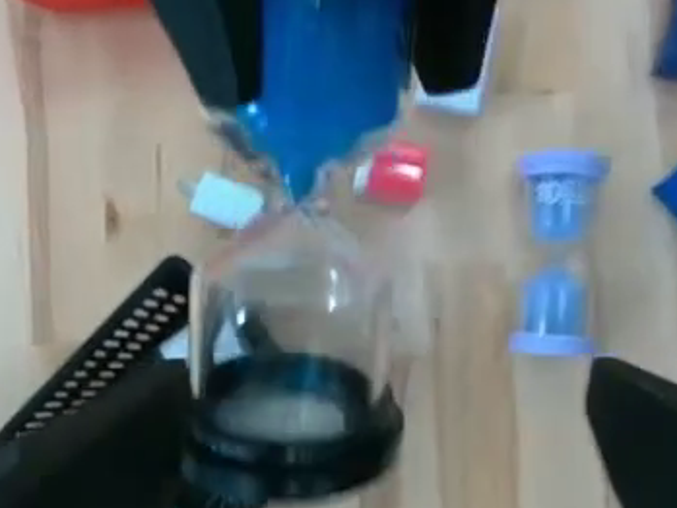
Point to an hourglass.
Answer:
(297, 315)

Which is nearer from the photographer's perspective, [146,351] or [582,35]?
[146,351]

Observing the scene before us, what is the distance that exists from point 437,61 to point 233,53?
44mm

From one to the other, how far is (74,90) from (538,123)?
25.6 centimetres

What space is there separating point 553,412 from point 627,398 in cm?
25.5

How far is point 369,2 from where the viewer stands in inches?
3.89

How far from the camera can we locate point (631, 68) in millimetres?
343

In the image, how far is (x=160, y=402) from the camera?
0.297 feet

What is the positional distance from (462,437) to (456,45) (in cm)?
26.2

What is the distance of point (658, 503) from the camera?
0.086 metres

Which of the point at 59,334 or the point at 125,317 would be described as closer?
the point at 125,317

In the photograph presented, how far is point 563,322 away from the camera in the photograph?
29.7 cm

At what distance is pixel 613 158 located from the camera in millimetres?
339

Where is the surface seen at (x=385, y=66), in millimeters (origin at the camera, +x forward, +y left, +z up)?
(103, -8, 30)

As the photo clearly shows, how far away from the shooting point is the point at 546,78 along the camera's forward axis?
344 millimetres

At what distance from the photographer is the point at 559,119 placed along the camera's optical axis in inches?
13.45

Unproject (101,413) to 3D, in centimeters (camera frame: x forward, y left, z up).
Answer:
(7.9, 3.0, -2.1)

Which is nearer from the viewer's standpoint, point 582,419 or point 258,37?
point 258,37
